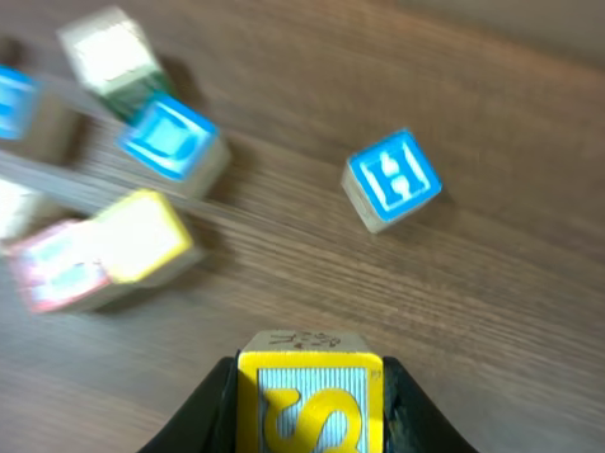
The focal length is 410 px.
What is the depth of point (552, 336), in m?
0.192
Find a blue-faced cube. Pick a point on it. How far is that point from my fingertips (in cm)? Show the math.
Where the fingertips would meet: at (311, 378), depth ≈ 9.5 cm
Blue-faced cube: at (390, 183), depth ≈ 17.2 cm
Ahead = object depth - fingertip depth = 17.2 - 9.5 = 7.7 cm
Right of the fingertips ≈ 3.3 cm
Down from the fingertips ≈ -5.3 cm
Distance = sqrt(ahead^2 + right^2 + down^2) = sqrt(7.7^2 + 3.3^2 + (-5.3)^2) = 9.9 cm
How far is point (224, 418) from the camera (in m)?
0.073
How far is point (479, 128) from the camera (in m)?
0.211
